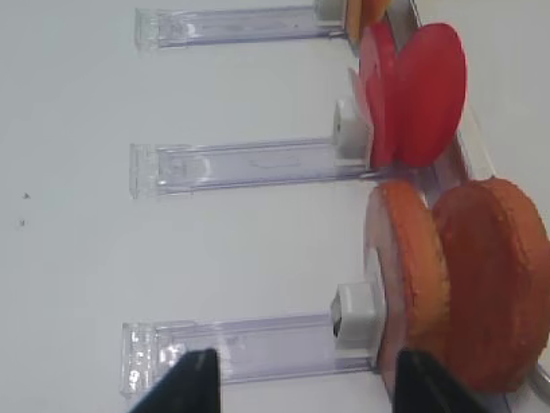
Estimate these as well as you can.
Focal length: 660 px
depth reading for pixel (137, 318) ... 6.1 centimetres
distance pixel (413, 66) to pixel (359, 160) ... 7.1 centimetres
camera range to pixel (488, 389) ... 28.5 centimetres
